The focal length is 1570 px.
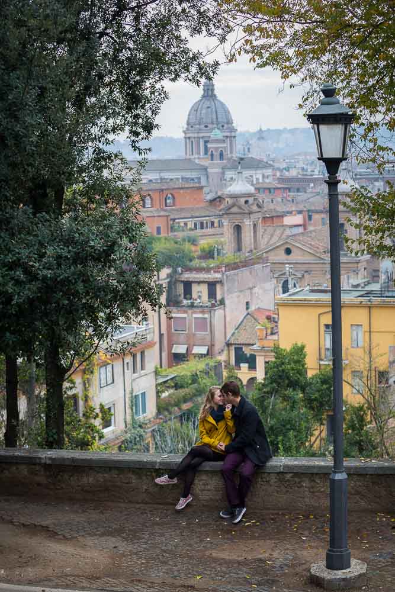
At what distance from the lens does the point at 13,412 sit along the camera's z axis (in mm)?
19820

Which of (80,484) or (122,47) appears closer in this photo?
(80,484)

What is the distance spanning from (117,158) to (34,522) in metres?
6.83

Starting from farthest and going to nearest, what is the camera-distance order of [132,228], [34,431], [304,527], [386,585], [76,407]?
[76,407] → [34,431] → [132,228] → [304,527] → [386,585]

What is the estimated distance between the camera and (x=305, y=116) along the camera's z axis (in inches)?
591

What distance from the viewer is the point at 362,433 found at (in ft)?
150

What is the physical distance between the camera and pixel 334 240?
11.2 metres

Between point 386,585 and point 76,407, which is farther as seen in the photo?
point 76,407

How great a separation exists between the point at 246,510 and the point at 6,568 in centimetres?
281

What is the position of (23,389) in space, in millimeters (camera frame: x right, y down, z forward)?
(-3663, 1975, 33001)

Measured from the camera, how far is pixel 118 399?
74.6 meters

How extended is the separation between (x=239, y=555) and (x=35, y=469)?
3.65 m

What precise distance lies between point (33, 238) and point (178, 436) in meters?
52.5

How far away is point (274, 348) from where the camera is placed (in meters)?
64.6

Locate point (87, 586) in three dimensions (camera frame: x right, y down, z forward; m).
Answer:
(-0.77, 2.03, 10.98)

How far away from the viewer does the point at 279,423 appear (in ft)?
169

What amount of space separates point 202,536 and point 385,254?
278 inches

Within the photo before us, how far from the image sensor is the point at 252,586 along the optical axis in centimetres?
1089

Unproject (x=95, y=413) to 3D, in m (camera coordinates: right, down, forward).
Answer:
(-2.23, 2.56, 34.14)

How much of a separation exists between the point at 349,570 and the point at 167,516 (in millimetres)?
3231

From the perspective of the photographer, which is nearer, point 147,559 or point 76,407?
point 147,559

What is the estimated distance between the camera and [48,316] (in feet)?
47.5

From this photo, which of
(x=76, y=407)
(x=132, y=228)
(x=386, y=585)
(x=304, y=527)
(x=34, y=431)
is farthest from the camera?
(x=76, y=407)
